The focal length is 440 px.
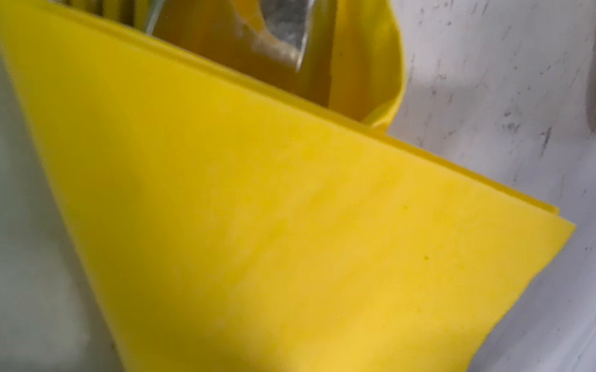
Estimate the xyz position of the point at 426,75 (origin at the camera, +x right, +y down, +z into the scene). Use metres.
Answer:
(0.033, -0.028, 0.126)

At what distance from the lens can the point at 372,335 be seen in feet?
0.359

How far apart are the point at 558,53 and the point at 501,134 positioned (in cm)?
3.8

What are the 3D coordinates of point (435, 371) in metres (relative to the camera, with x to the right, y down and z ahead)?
(0.036, 0.047, 0.129)

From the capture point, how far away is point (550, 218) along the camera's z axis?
0.405 feet

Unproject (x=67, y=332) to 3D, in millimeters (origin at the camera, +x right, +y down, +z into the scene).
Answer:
(-43, 26, 75)

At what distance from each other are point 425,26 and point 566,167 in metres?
0.136

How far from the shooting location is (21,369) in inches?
2.81

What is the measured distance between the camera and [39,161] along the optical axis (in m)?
0.063

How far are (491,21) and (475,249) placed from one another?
6.6 centimetres

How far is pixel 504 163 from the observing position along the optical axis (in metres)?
0.176

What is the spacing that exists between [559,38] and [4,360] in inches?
7.61

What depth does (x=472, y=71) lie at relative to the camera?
141mm

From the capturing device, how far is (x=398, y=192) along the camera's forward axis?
0.092 meters

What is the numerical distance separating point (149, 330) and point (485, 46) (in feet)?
0.400

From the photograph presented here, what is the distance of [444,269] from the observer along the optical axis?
0.368 ft

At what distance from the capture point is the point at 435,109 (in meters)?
0.134
